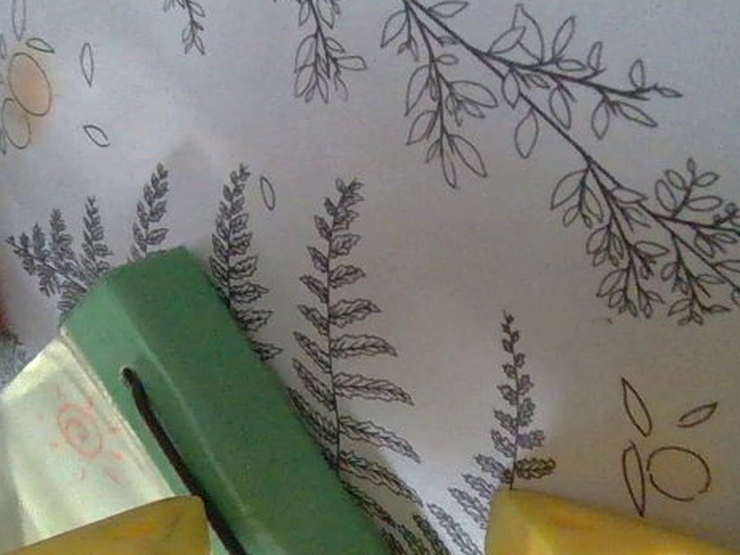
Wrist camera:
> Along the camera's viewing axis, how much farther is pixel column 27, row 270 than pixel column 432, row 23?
5.8 centimeters
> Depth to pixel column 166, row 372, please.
9.7 centimeters
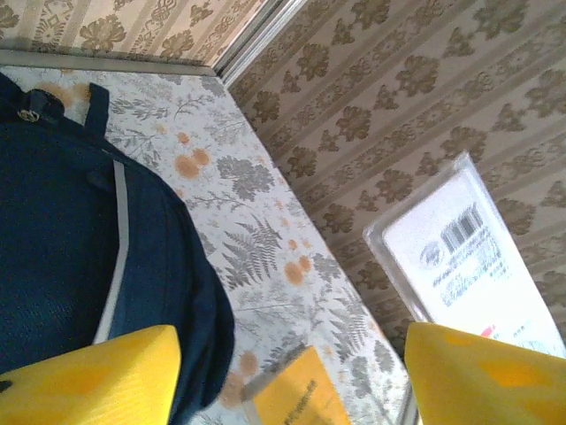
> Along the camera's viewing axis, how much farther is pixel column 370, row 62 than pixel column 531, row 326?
38.3 centimeters
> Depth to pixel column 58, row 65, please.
44.4 centimeters
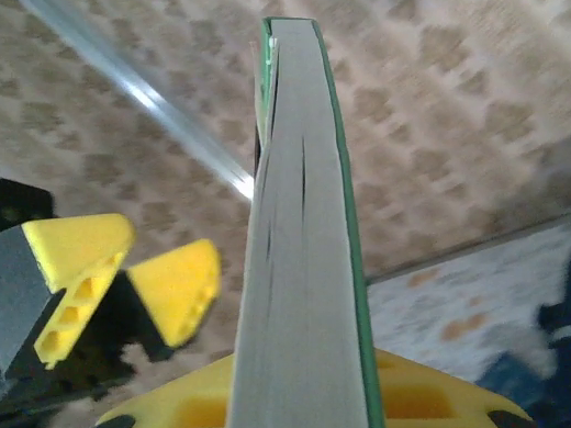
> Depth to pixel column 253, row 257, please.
6.3 centimeters
